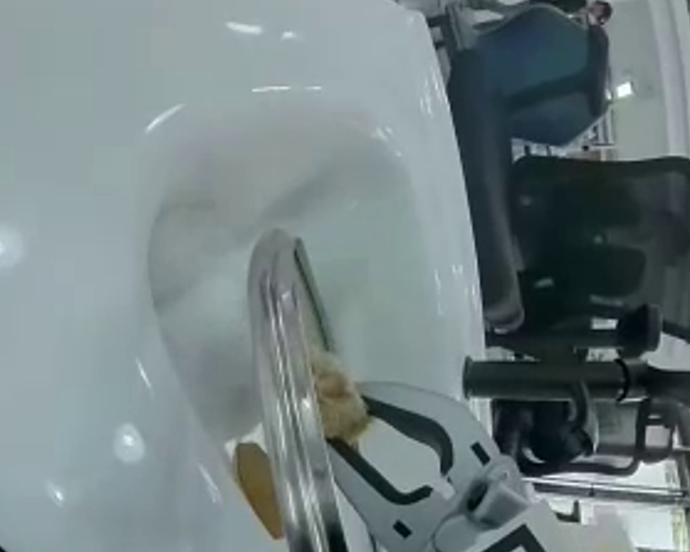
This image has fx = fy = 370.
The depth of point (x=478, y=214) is 61.4 centimeters.
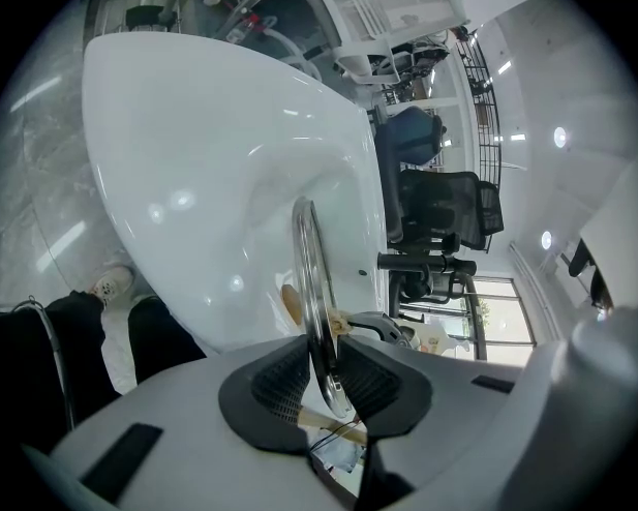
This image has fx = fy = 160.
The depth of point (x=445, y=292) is 130.6 centimeters.
